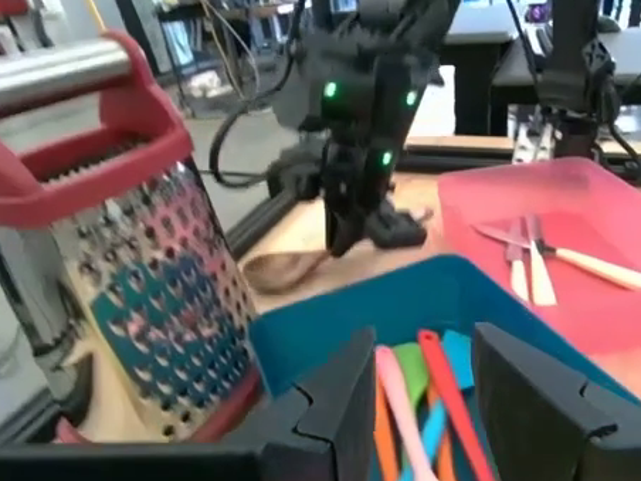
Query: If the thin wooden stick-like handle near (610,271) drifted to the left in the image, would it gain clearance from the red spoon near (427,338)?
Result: No.
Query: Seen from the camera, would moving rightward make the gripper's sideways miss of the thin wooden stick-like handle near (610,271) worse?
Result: No.
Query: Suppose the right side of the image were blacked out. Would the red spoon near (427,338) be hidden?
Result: Yes.
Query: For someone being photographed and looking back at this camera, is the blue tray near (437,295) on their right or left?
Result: Left.
